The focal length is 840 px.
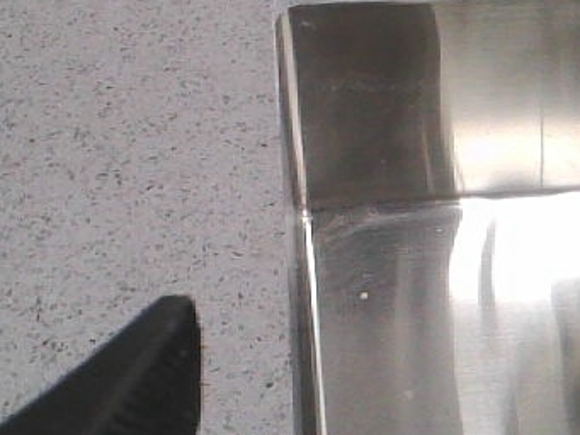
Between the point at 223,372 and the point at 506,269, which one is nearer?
the point at 223,372

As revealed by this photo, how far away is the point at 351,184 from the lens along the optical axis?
0.574 metres

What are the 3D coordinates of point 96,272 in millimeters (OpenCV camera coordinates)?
(-76, 21, 344)

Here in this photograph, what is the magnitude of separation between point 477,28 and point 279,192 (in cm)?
17.6

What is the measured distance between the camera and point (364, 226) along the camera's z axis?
1.643ft

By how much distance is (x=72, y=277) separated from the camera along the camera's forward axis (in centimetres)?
34.3

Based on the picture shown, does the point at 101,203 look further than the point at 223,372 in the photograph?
Yes

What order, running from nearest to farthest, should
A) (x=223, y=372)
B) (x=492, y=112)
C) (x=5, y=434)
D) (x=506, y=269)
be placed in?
(x=5, y=434), (x=223, y=372), (x=492, y=112), (x=506, y=269)

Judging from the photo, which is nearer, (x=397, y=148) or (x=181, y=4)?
(x=181, y=4)

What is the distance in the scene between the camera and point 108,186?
36.7 cm

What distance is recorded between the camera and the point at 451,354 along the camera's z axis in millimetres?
543

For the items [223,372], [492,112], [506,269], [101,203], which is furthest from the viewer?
[506,269]

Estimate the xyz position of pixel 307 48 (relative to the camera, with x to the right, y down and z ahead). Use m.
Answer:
(0.009, -0.092, 0.451)

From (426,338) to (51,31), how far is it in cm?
29.3

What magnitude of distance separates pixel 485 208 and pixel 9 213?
0.352 meters

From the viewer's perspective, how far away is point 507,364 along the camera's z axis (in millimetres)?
543

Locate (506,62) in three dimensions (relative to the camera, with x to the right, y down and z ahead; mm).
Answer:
(129, -93, 491)

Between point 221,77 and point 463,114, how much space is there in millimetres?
203

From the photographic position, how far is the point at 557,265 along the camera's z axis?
0.589m

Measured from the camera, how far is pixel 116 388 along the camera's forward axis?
0.302 feet

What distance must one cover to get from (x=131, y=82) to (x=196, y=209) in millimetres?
81

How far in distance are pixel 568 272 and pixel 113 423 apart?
545mm

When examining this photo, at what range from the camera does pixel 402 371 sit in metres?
0.513
